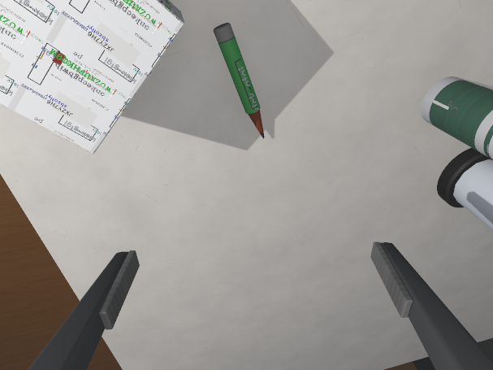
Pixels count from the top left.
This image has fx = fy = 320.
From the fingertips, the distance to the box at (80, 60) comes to 16.0 cm.
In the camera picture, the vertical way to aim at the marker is up.
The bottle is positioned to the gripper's right.
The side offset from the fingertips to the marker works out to 1.0 cm left.
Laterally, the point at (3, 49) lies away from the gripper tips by 13.8 cm left.
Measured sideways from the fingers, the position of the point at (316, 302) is 10.6 cm right.
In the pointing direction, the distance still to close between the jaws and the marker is 19.8 cm.
